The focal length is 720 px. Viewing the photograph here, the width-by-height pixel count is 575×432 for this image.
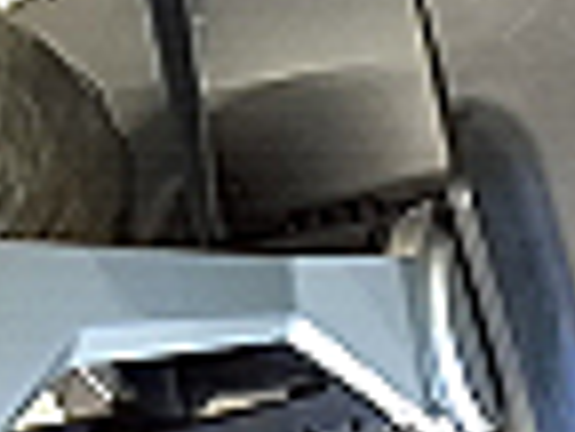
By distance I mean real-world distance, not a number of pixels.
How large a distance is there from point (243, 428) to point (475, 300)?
0.14 m

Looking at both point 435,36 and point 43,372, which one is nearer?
point 43,372

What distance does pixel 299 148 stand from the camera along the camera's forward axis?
49.5 cm

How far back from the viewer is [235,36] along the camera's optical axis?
0.52 m

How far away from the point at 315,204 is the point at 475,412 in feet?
0.62

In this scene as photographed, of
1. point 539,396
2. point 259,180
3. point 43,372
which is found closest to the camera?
point 43,372

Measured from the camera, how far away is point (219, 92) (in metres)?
0.52

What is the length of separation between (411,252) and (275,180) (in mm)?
178

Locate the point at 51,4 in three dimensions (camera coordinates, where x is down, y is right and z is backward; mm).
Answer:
(-168, -187, -553)

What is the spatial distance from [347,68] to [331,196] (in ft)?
0.28

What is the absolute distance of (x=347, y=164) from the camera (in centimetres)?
47.6

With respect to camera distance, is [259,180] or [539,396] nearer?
[539,396]

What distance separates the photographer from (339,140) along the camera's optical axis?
47.8 cm

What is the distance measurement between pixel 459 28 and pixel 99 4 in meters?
0.28

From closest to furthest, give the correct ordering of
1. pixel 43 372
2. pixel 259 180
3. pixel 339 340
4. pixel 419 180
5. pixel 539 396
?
pixel 43 372 < pixel 339 340 < pixel 539 396 < pixel 419 180 < pixel 259 180

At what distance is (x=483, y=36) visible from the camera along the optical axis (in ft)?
1.29

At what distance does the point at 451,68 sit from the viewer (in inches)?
15.77

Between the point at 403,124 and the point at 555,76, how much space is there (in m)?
0.10

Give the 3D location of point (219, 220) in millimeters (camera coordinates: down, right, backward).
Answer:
(3, -49, -521)

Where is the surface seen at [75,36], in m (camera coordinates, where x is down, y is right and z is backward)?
(-0.140, -0.164, -0.543)

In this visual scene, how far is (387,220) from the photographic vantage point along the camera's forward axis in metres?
0.37

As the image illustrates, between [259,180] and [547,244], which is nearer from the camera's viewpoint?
[547,244]

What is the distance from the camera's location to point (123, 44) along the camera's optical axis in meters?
0.52
